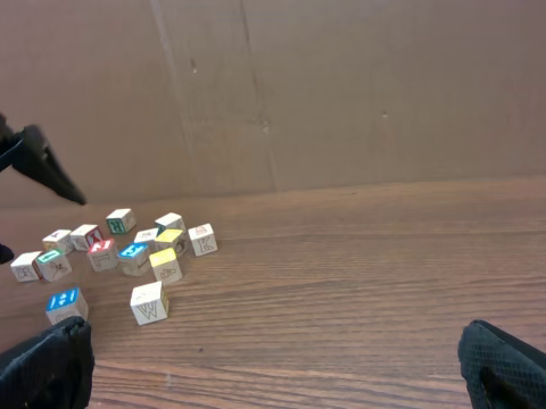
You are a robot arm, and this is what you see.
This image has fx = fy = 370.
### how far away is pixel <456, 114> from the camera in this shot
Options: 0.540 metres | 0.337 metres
0.540 metres

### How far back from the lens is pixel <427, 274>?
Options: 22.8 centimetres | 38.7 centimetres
38.7 centimetres

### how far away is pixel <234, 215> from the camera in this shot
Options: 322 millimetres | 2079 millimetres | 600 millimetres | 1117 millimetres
600 millimetres

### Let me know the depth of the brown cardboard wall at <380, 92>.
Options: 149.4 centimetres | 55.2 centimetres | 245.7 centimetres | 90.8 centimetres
55.2 centimetres

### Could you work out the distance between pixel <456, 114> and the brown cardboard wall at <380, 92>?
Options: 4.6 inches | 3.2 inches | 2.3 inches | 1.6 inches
4.6 inches

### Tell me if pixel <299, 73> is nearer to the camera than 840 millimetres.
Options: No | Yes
Yes

